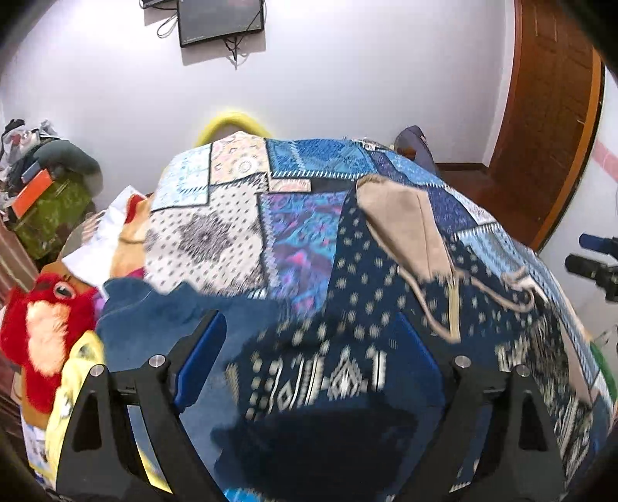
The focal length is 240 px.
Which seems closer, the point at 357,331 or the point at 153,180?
the point at 357,331

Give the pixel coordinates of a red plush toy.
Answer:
(43,332)

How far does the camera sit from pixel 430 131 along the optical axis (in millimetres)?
1388

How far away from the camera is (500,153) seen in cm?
143.1

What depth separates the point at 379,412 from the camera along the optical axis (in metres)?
0.18

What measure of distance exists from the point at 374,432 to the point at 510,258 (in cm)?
38.5

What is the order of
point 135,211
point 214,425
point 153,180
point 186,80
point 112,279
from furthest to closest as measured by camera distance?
point 153,180 > point 186,80 > point 135,211 > point 112,279 > point 214,425

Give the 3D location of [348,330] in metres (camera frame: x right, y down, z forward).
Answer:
(0.040, 0.084, 0.232)

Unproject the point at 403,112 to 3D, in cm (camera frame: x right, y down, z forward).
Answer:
(60.6, -87.6, 125.5)

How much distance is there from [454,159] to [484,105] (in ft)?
1.94

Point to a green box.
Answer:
(54,216)

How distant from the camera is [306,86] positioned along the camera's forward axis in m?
1.05

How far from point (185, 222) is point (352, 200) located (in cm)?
30.6

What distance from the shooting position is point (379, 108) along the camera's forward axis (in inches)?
47.88

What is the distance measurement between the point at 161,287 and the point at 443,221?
1.717 feet

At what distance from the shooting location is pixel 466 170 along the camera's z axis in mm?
1690

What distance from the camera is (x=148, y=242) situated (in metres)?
0.36

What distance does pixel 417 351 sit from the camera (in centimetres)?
8.0
